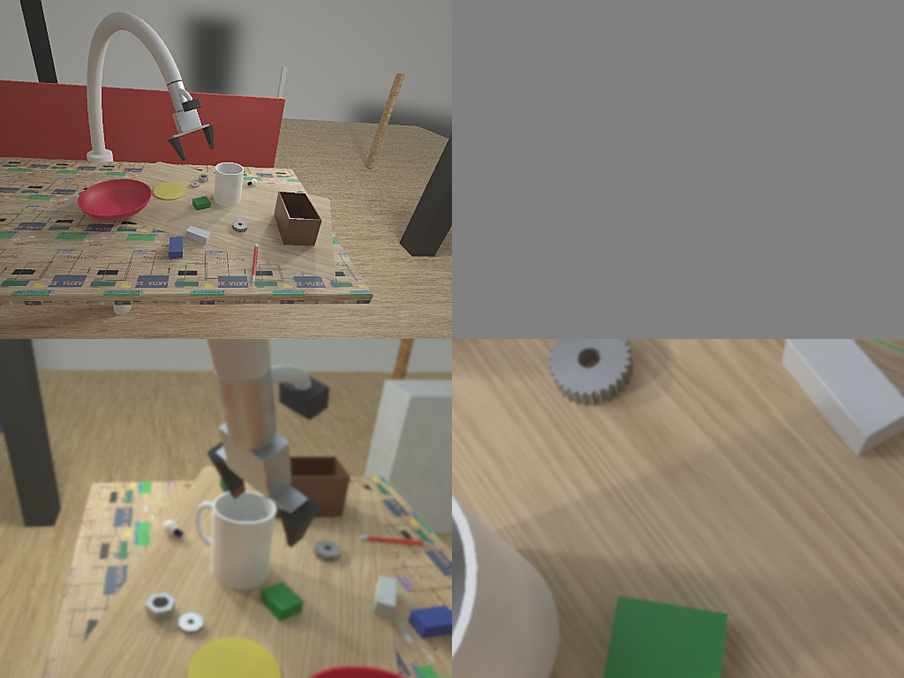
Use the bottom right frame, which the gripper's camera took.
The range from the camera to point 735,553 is 28.5 cm.
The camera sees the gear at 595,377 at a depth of 30.2 cm.
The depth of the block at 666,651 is 25.4 cm.
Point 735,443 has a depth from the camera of 30.1 cm.
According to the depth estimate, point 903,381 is 30.7 cm from the camera.
